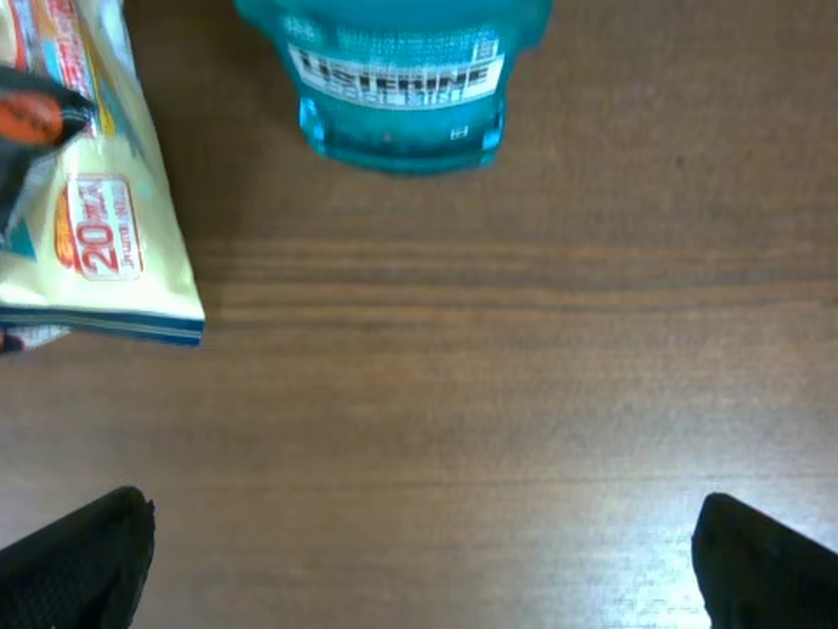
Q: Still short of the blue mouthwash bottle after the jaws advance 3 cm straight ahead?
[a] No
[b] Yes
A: b
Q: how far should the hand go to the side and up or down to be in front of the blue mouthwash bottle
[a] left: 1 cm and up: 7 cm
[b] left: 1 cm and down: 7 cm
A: a
